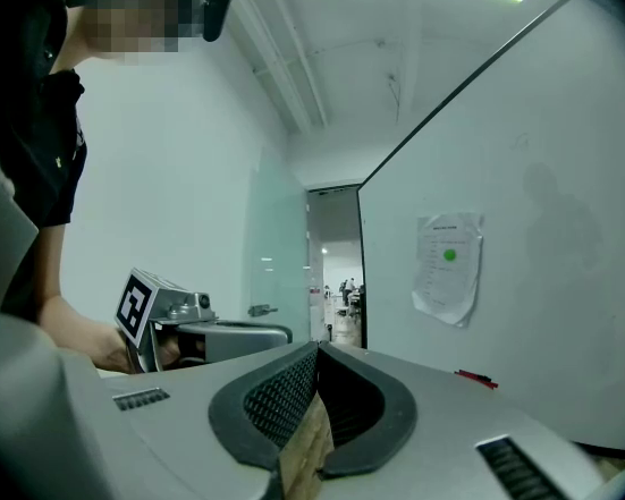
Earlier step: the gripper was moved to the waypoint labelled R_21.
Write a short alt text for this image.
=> A gripper's-eye view of a white room, with a person at the left and a doorway in the background.
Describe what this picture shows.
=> A wide-angle view past a grey and black gripper shows a person in a dark top holding a similar device with a black-and-white marker, in a white room with a whiteboard and an open doorway.
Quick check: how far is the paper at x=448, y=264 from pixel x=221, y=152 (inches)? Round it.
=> Estimated: 61 in.
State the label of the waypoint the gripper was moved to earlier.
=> The gripper was moved to waypoint R_21.
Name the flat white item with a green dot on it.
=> It is a sheet of paper with printing on it.
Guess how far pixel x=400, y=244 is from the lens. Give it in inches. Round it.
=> Pixel x=400, y=244 sits about 23 in away.
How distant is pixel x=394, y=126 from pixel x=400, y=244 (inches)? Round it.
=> Best guess: 97 in.
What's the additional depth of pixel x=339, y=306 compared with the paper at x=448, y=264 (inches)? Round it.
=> Around 111 in, I think.
